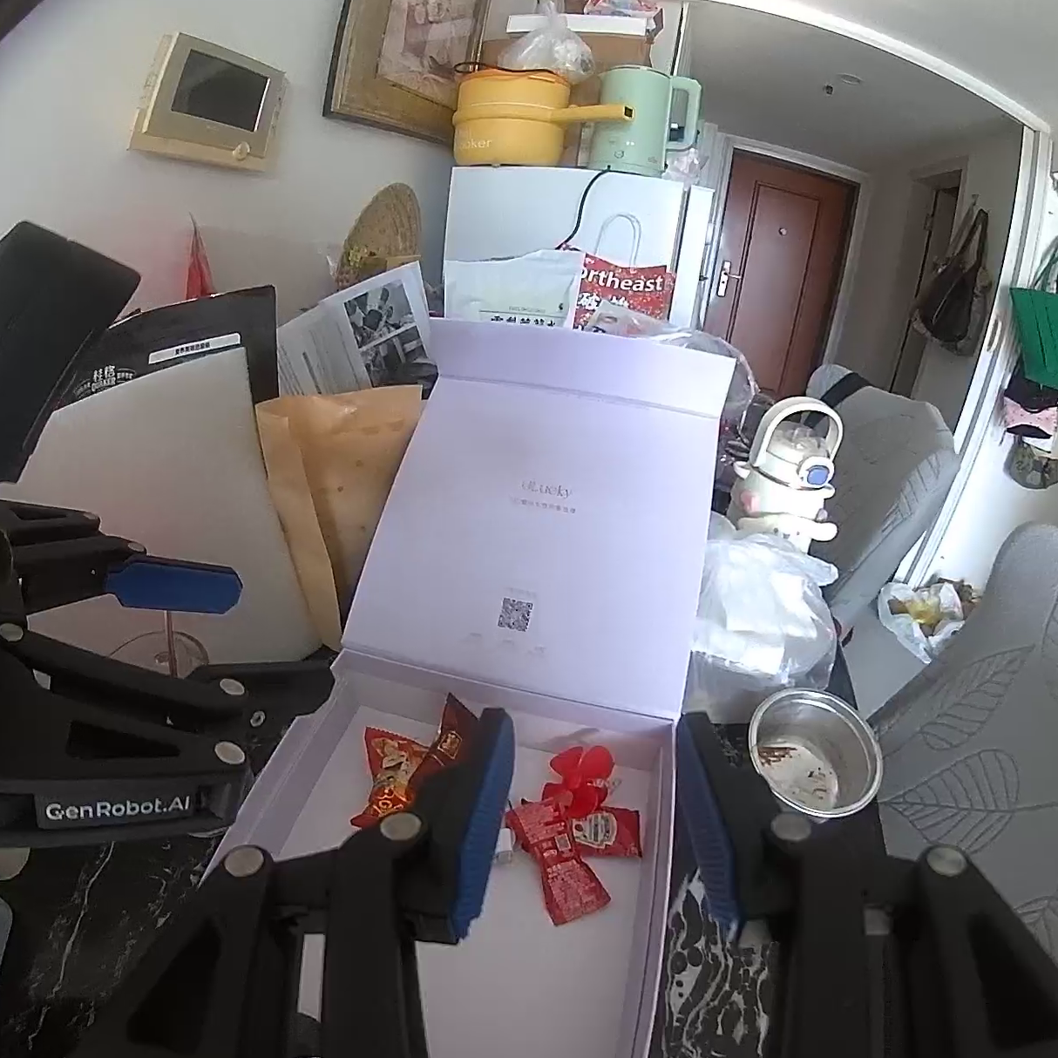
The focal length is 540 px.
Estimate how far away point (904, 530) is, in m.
0.504
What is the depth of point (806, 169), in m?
2.671
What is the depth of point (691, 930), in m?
0.260
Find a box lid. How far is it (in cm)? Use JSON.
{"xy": [534, 556], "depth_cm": 34.6}
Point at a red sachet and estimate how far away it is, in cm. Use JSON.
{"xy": [573, 890], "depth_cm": 26.4}
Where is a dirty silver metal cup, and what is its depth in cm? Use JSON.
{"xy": [815, 752], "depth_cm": 36.2}
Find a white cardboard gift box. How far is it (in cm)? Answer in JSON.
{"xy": [549, 501], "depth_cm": 35.9}
